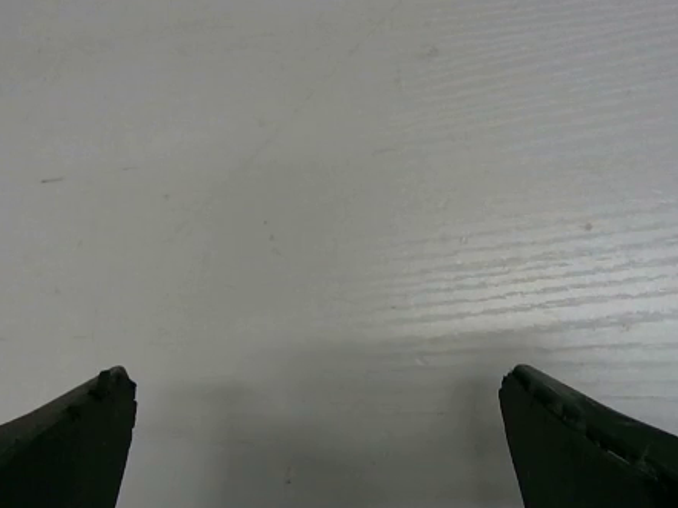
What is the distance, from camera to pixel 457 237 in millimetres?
188

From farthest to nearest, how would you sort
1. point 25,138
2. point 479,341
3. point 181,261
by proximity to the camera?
point 25,138
point 181,261
point 479,341

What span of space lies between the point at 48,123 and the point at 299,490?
168mm

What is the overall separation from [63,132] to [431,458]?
18.1 centimetres

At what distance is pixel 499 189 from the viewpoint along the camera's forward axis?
0.19m

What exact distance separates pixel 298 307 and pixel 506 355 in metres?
0.07

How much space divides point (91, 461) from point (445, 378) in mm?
105

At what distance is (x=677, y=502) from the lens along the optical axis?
7.5cm

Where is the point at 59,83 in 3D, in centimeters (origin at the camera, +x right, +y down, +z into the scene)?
(-11.0, -6.7, 23.6)

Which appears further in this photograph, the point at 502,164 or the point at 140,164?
the point at 140,164

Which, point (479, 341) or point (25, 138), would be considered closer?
point (479, 341)

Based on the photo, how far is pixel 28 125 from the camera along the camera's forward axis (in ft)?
0.78

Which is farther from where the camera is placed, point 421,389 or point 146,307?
point 146,307

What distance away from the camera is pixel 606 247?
0.580 feet

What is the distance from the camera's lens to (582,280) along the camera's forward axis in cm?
17.7

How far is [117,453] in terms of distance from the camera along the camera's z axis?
0.13 m

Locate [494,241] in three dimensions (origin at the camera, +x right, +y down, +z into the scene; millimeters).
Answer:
(47, -4, 185)

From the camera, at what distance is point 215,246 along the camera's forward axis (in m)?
0.21

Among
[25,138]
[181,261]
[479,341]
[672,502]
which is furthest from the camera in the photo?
[25,138]

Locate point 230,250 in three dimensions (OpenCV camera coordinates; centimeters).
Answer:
(-3.7, -0.1, 20.6)

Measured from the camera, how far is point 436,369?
183mm

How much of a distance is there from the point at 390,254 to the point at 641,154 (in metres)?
0.08

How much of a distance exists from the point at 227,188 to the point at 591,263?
12.0cm
